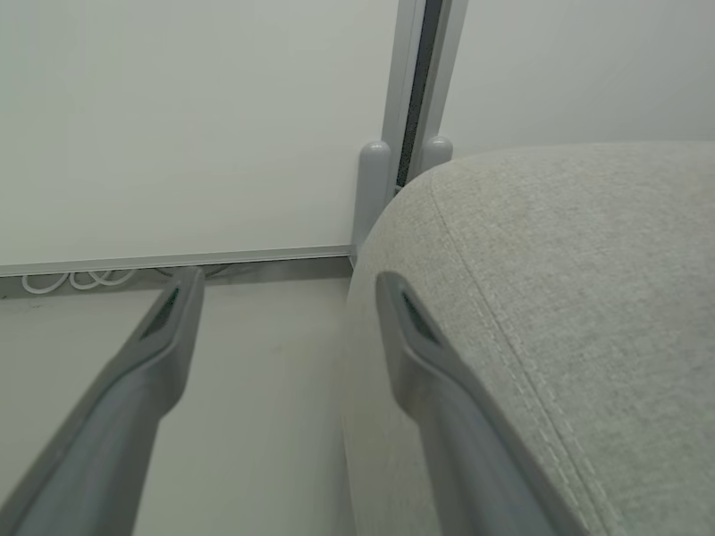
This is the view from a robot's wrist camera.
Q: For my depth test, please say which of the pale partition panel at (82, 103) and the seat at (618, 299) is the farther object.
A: The pale partition panel.
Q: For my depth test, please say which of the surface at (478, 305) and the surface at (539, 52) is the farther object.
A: The surface at (539, 52).
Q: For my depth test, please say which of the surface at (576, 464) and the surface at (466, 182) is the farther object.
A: The surface at (466, 182).
